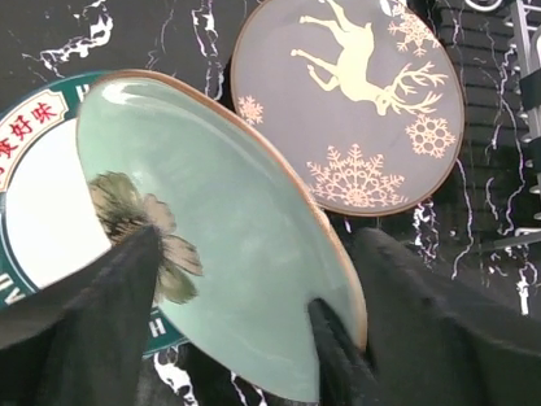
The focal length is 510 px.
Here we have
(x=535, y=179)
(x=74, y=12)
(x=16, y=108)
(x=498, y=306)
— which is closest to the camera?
(x=498, y=306)

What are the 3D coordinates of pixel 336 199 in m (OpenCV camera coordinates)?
(0.052, -0.003, 0.400)

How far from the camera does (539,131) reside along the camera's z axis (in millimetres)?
419

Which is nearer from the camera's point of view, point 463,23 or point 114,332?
point 114,332

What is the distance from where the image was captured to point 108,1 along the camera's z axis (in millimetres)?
409

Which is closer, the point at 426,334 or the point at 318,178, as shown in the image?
the point at 426,334

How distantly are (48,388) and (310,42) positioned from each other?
40.0cm

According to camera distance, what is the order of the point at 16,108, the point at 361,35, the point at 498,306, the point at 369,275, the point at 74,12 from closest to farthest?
the point at 498,306 < the point at 369,275 < the point at 16,108 < the point at 74,12 < the point at 361,35

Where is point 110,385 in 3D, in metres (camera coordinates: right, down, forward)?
(-0.033, 0.037, 0.105)

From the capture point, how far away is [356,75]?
1.448 ft

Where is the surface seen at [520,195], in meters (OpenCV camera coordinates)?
(0.242, -0.008, 0.487)

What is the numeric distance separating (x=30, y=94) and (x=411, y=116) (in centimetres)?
30.9

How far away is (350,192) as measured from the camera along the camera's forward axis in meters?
0.408

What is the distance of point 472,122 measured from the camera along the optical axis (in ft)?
1.601

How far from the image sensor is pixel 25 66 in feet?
1.243

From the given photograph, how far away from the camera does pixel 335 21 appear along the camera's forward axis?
442 millimetres

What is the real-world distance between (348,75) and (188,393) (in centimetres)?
28.7

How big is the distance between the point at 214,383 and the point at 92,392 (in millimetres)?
295

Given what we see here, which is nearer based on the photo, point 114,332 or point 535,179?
point 114,332

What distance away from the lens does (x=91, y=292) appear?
3.76 inches

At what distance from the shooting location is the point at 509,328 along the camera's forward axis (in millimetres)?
78

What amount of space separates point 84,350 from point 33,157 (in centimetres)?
29.6

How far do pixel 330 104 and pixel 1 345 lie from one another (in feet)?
1.266
